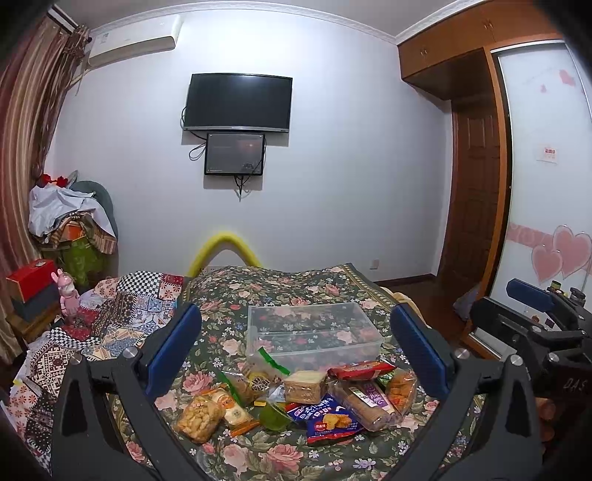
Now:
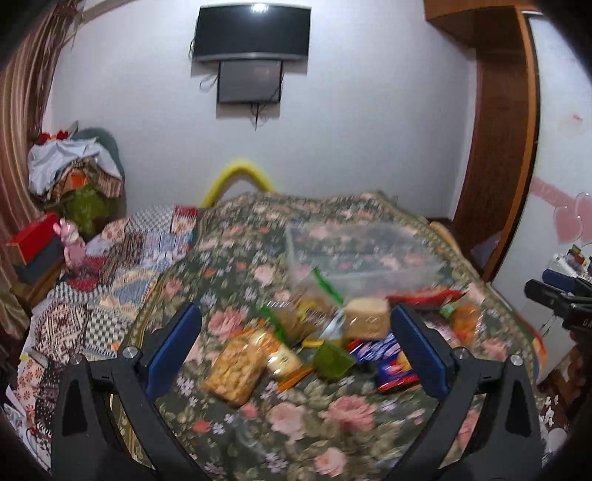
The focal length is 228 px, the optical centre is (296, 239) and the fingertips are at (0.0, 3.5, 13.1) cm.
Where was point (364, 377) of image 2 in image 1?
[300, 432]
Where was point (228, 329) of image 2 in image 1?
[198, 388]
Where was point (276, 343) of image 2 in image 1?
[232, 402]
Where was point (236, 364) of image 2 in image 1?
[199, 413]
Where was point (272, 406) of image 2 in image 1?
[225, 445]
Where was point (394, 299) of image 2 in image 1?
[333, 372]
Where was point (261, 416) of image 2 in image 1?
[217, 452]
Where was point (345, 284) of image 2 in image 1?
[298, 358]
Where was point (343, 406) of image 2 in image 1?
[279, 451]
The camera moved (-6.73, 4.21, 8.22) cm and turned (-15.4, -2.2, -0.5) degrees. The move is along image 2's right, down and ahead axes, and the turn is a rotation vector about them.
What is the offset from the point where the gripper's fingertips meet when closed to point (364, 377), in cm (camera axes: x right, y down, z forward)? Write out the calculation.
Match in image 1: (300, 432)
Lens distortion: too large to triangulate
Depth ≈ 22.9 cm
Right of the camera ≈ 8.2 cm
Down from the camera ≈ 16.7 cm
Offset = (right, down, depth) - fingertips = (8.2, 16.7, 22.9) - (0.0, 3.5, 13.1) = (8.2, 13.2, 9.8) cm
Between the fingers? no
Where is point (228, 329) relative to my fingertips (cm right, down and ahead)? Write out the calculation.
Match in image 1: (198, 388)
Lens distortion: too large to triangulate
Depth ≈ 30.6 cm
Right of the camera ≈ -10.1 cm
Down from the camera ≈ 13.2 cm
Offset = (right, down, depth) - fingertips = (-10.1, 13.2, 30.6) - (0.0, 3.5, 13.1) = (-10.1, 9.7, 17.5) cm
Between the fingers? no
